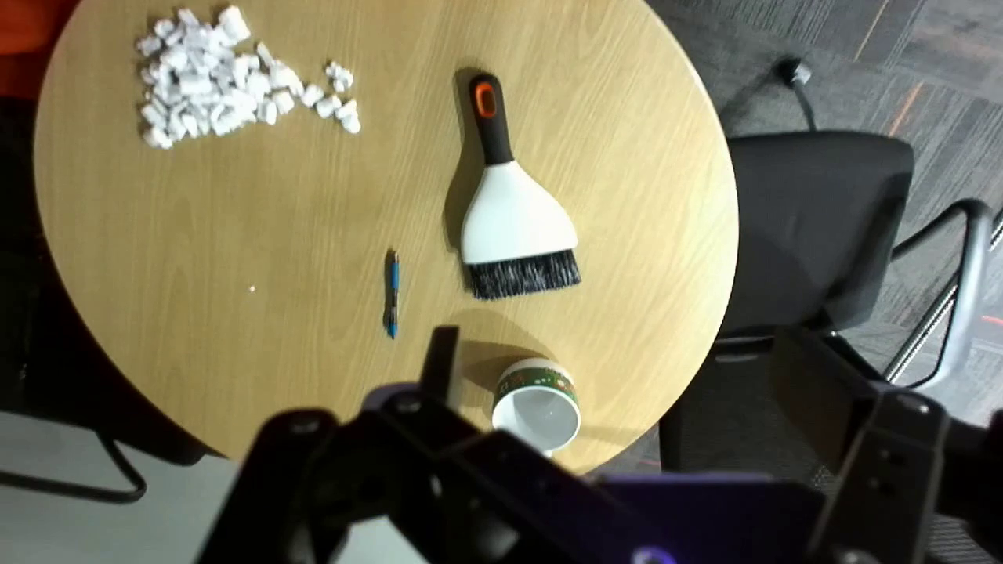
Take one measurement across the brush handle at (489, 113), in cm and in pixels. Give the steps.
Physical size ≈ 10.4 cm
Edge pixels: (482, 73), (499, 163)
Size in pixels = √((499 − 482)² + (163 − 73)²) = 92 px
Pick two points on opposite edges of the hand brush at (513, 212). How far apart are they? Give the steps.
Physical size ≈ 28.8 cm
Edge pixels: (490, 74), (527, 293)
Size in pixels = √((527 − 490)² + (293 − 74)²) = 222 px
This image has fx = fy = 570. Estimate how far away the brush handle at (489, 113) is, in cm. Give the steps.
Depth = focal length × physical size ÷ size in pixels = 570 × 10.4 ÷ 92 = 64.4 cm
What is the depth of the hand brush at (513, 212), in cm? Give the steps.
Depth = focal length × physical size ÷ size in pixels = 570 × 28.8 ÷ 222 = 73.9 cm
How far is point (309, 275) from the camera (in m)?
0.79
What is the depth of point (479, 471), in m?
0.09
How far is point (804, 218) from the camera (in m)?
1.05
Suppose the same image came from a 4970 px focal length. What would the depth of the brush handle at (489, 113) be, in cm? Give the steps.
Depth = focal length × physical size ÷ size in pixels = 4970 × 10.4 ÷ 92 = 561.8 cm
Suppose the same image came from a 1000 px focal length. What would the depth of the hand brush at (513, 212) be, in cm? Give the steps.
Depth = focal length × physical size ÷ size in pixels = 1000 × 28.8 ÷ 222 = 129.7 cm
